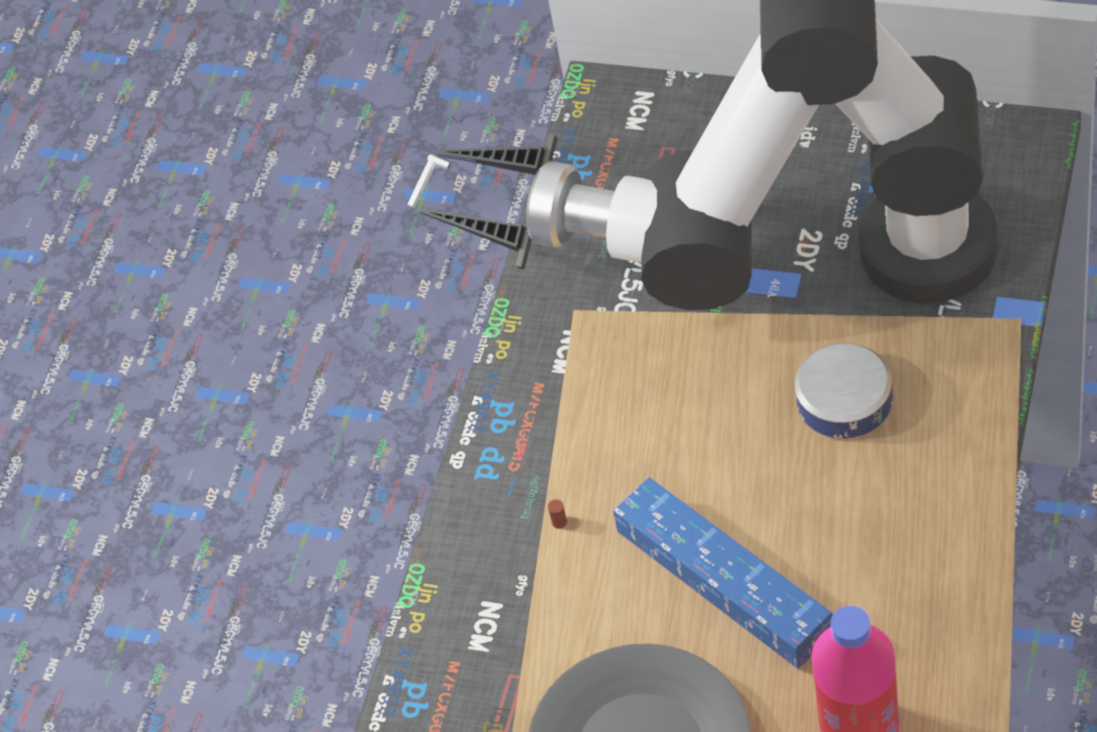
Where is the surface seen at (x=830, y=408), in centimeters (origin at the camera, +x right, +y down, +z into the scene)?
(24.6, 3.7, 240.3)

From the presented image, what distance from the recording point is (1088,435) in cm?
311.9

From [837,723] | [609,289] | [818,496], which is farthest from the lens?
[609,289]

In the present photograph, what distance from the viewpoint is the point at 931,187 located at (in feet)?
7.810

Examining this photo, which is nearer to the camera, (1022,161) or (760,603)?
(760,603)

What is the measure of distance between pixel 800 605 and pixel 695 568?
0.096 meters

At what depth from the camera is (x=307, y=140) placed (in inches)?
139.34

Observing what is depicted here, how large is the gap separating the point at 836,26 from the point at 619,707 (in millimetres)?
589

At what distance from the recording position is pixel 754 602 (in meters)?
2.299

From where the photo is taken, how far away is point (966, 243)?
8.174 feet

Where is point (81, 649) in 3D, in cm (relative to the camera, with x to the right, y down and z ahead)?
(-53.0, 32.2, 313.1)

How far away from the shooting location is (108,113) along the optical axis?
361.3 centimetres

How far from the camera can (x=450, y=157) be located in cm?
247.9

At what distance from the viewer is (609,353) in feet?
8.246

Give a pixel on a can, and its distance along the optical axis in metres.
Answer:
(843, 391), 2.412 metres

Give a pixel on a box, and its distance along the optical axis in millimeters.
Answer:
(722, 572), 2320 millimeters

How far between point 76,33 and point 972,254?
162.7cm

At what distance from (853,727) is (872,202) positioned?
0.563 metres

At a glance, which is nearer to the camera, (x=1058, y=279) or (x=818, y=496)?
(x=818, y=496)
